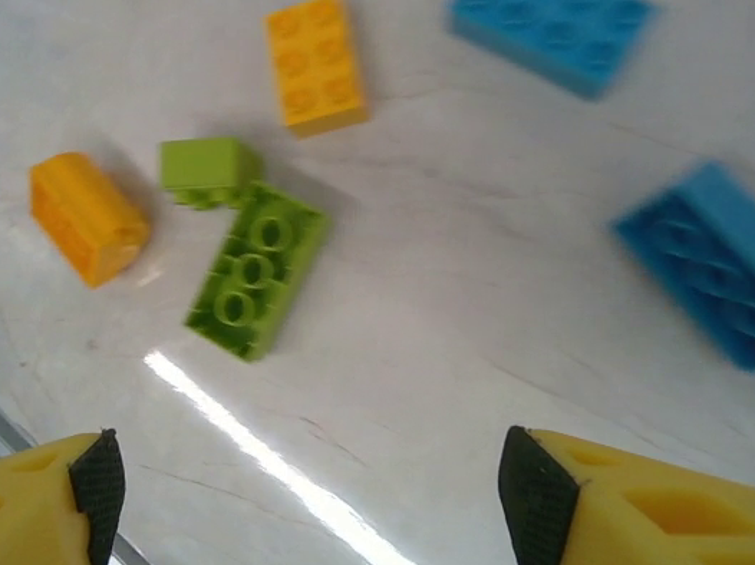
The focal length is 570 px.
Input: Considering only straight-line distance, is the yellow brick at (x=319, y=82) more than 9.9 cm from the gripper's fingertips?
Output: yes
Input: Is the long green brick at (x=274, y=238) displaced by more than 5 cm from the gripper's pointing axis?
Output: no
